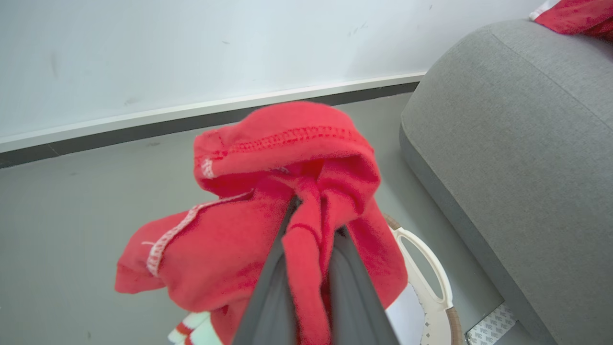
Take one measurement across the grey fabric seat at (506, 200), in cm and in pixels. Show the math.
True size ≈ 47.6 cm
Edge pixels: (506, 21), (506, 301)
Size in the image = 301 - 21 = 280 px
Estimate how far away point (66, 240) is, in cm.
39.8
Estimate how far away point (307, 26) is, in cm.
47.2
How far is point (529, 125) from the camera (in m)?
0.306
